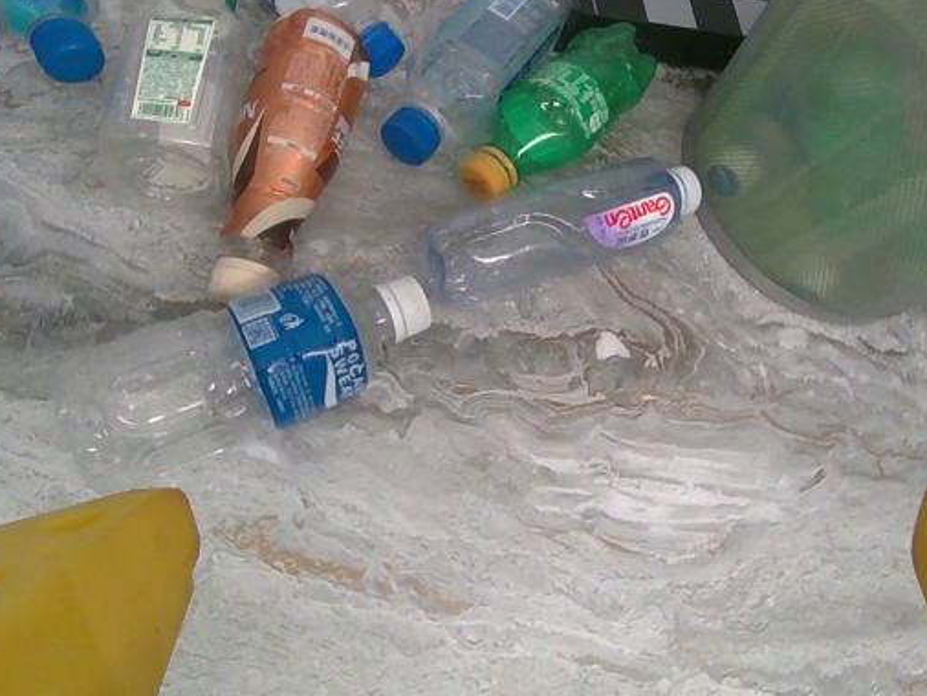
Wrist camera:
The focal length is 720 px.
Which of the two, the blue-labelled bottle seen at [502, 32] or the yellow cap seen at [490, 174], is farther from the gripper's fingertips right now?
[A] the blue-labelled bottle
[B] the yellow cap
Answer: A
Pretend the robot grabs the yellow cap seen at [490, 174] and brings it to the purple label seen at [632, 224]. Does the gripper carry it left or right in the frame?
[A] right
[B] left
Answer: A
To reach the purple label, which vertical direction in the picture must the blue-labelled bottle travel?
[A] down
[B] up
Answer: A
